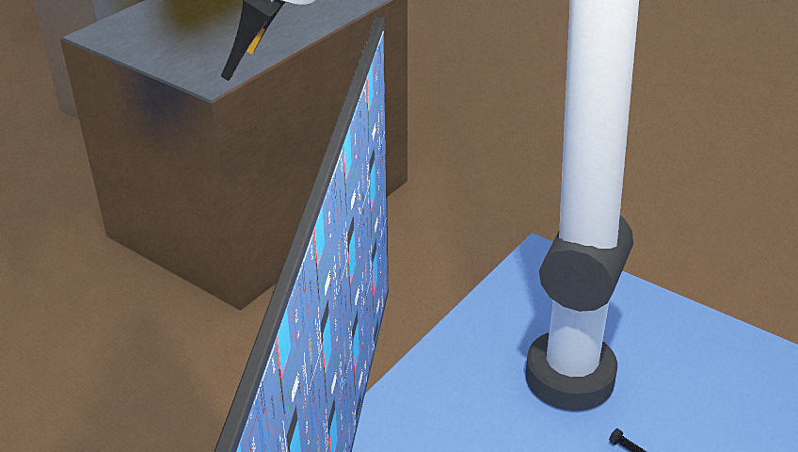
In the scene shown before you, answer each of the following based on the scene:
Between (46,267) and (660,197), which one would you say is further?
(660,197)

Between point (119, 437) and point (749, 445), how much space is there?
4.169ft

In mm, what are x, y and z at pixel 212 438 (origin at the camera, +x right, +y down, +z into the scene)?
(-363, 412, 1906)

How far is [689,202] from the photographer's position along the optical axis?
2.512 meters

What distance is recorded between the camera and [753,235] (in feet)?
7.882

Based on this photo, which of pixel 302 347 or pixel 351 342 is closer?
pixel 302 347

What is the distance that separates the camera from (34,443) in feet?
6.231

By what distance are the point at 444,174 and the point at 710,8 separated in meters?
1.402

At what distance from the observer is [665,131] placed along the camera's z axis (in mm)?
2786

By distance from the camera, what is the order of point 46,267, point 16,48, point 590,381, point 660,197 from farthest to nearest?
1. point 16,48
2. point 660,197
3. point 46,267
4. point 590,381

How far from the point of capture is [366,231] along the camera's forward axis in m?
0.842

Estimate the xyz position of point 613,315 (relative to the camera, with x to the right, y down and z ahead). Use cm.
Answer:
(26.4, 11.1, 121.3)

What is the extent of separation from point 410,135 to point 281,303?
2.245 m

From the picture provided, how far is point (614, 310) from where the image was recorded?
4.005 feet

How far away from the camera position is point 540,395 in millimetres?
1096

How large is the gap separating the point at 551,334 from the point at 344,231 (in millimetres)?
415

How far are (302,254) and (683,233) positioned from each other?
1970mm

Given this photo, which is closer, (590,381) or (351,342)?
(351,342)

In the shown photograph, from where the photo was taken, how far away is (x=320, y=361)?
67.9 cm

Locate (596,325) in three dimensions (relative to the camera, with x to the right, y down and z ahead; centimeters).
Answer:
(20.9, 10.5, 104.1)

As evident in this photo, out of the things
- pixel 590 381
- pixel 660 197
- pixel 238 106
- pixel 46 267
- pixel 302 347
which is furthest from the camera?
pixel 660 197

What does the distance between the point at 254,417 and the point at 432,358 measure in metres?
0.659

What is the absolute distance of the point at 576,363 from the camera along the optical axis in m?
1.070
